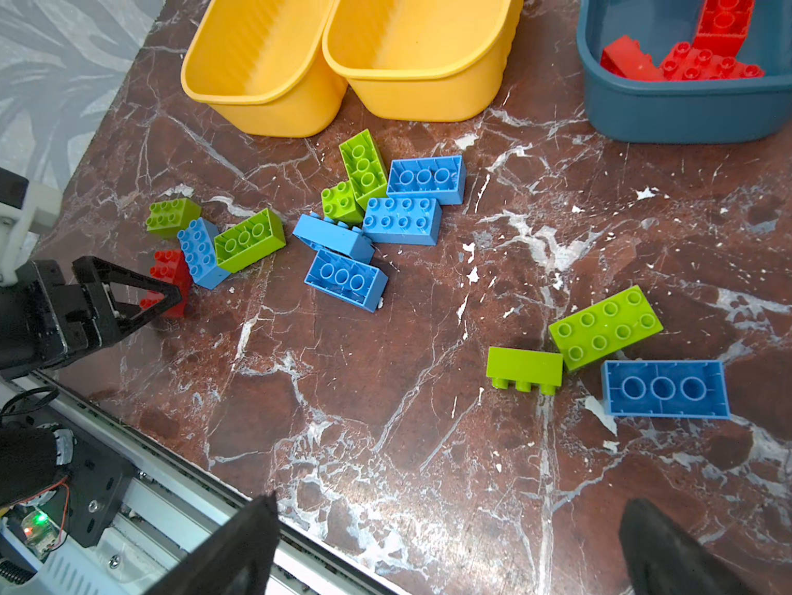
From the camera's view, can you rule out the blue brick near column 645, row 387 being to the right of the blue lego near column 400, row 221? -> no
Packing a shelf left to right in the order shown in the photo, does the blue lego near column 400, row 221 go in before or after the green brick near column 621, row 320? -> before
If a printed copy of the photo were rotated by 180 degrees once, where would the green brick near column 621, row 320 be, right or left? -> left
